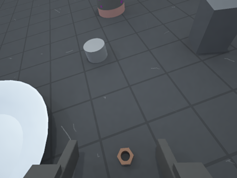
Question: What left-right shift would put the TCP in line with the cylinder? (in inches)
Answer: Left 1.2in.

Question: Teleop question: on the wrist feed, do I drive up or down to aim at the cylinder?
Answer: Up.

